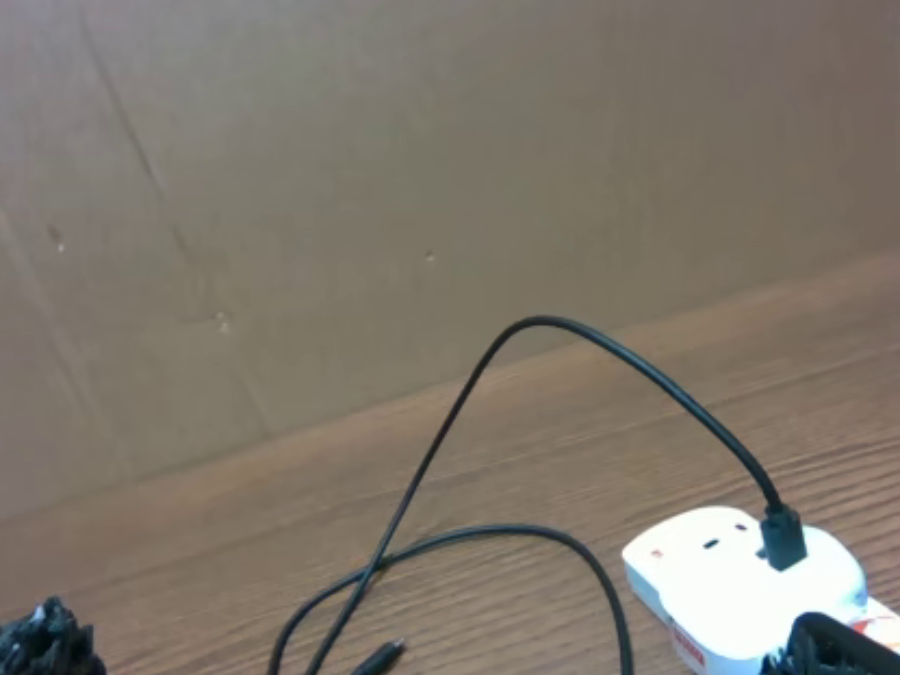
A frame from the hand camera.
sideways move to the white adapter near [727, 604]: 10 centimetres to the right
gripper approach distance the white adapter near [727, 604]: 13 centimetres
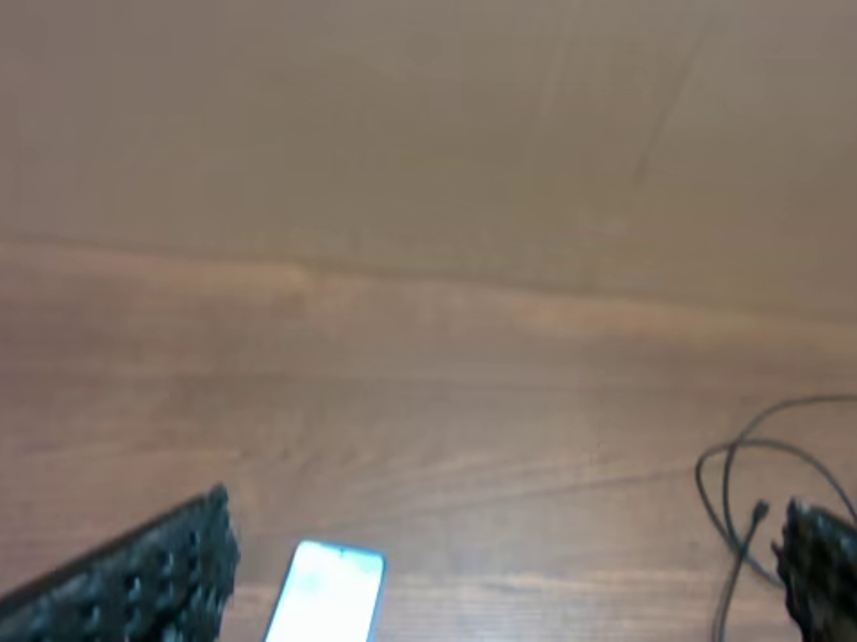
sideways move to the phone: 14 centimetres to the left
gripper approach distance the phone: 26 centimetres
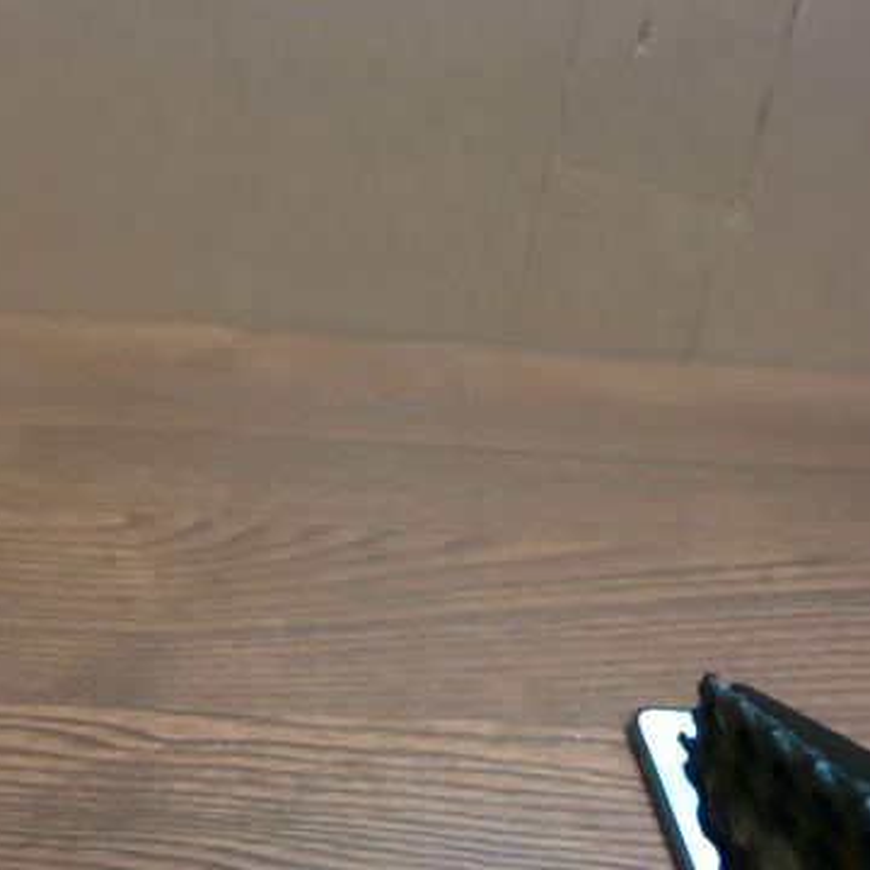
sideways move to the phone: 13 centimetres to the right
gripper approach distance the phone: 15 centimetres
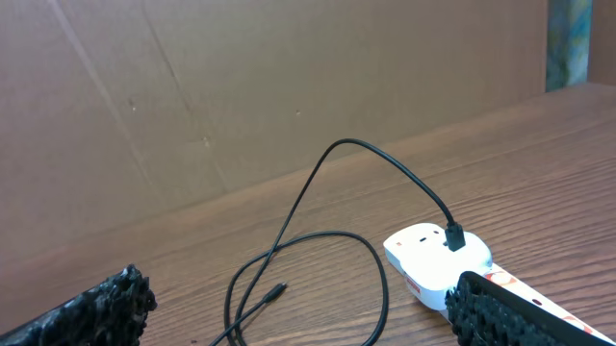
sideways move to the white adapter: 10 centimetres to the right
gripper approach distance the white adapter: 13 centimetres
